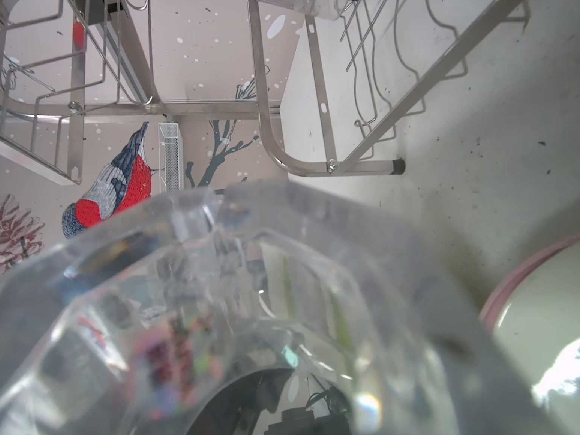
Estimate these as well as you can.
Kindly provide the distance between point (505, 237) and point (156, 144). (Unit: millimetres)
approx. 853 mm
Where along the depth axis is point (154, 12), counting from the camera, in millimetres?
approx. 526 mm
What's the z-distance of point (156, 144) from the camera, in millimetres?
approx. 774 mm
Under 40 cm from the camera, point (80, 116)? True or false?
true
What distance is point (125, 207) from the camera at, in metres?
approx. 0.724 m
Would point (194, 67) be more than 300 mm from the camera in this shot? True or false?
true
